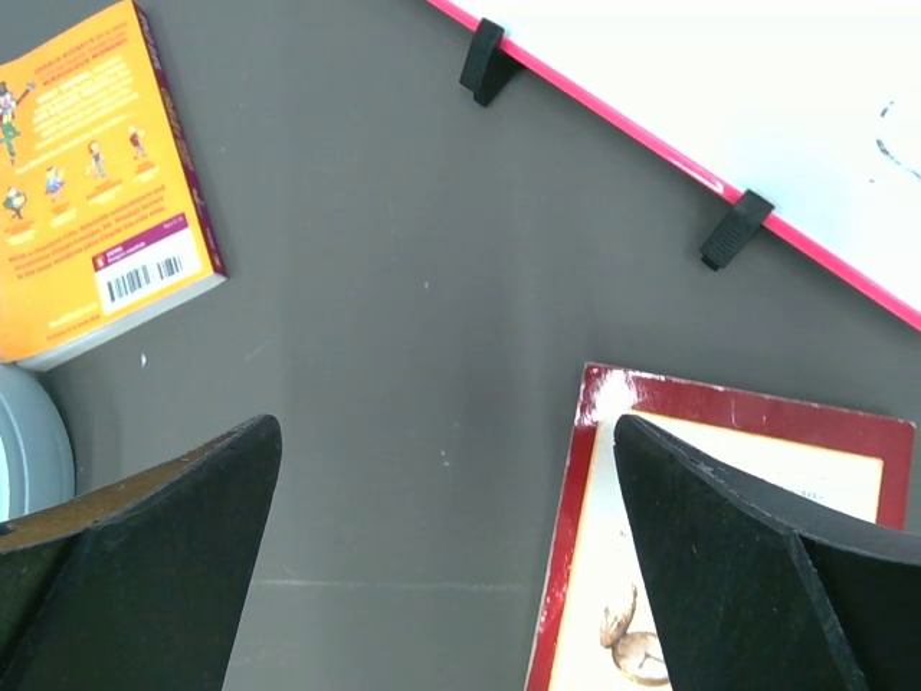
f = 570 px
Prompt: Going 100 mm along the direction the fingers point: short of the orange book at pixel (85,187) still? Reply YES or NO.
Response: YES.

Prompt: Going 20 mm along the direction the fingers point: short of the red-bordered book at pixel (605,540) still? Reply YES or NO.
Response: NO.

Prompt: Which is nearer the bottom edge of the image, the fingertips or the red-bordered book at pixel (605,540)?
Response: The red-bordered book at pixel (605,540) is closer to the bottom edge than the fingertips.

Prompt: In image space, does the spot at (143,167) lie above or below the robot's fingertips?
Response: In the camera image, the spot at (143,167) is above the robot's fingertips.

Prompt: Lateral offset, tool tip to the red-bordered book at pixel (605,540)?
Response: I'd say 6.3 cm to the right.

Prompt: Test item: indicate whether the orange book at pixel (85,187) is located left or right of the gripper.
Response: Pretty sure it's left.

